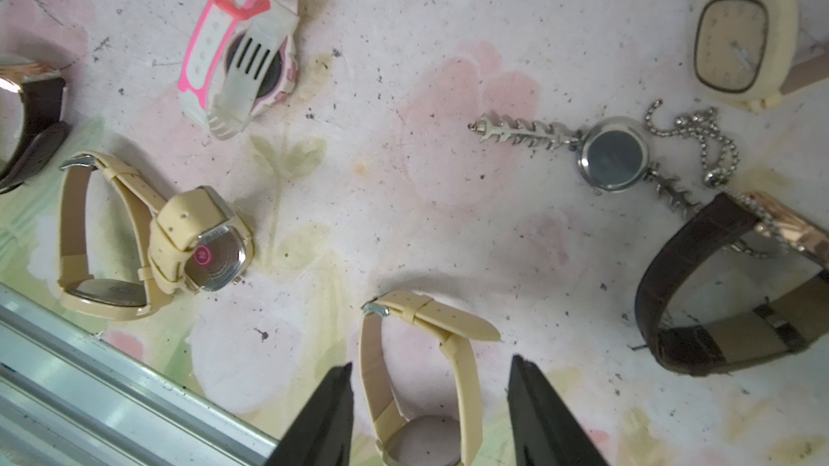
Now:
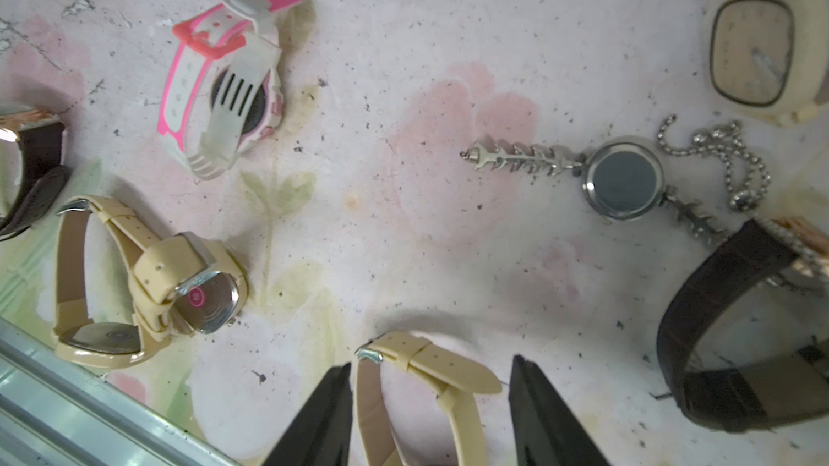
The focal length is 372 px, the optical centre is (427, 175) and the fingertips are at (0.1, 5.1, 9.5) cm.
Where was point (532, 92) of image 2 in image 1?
[535, 72]
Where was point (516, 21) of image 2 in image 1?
[524, 5]
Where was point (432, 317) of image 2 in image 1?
[433, 278]
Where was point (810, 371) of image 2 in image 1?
[762, 324]
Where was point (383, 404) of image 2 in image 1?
[383, 359]
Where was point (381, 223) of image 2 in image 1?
[388, 189]
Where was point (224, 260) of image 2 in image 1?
[236, 218]
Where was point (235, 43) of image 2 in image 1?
[261, 7]
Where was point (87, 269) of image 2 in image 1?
[88, 226]
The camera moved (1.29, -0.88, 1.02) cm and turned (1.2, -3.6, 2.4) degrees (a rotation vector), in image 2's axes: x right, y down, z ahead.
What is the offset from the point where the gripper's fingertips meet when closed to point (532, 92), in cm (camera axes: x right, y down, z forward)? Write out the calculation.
In image 1: (535, 72)
Lens distortion: small
Without the rotation = (535, 72) rotated by (-1.2, 3.6, -2.4) degrees = (556, 73)
Disparity in x = 556 - 532 = 24 px
Pixels from centre = 556 - 427 = 129 px
Depth = (focal length · move right - pixels from centre · move ahead) / disparity = (372 · 1.29 - 129 · 1.02) / 24 = (479.88 - 131.58) / 24 = 348.3 / 24 = 14.5 cm
Right of the camera ≈ 4.1 cm
Down from the camera ≈ -3.0 cm
From the fingertips = (right, down, depth) - fingertips = (4.1, -3.0, 14.5) - (0.1, 5.1, 9.5) = (4.0, -8.1, 5.0) cm
Between the fingers? no
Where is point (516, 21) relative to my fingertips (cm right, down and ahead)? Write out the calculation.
In image 1: (524, 5)
Lens distortion: small
Without the rotation = (524, 5) rotated by (-1.2, 3.6, -2.4) degrees = (541, 7)
Disparity in x = 541 - 516 = 25 px
Pixels from centre = 541 - 427 = 114 px
Depth = (focal length · move right - pixels from centre · move ahead) / disparity = (372 · 1.29 - 114 · 1.02) / 25 = (479.88 - 116.28) / 25 = 363.6 / 25 = 14.5 cm
Right of the camera ≈ 3.5 cm
Down from the camera ≈ -5.7 cm
From the fingertips = (right, down, depth) - fingertips = (3.5, -5.7, 14.5) - (0.1, 5.1, 9.5) = (3.4, -10.8, 5.0) cm
Between the fingers? no
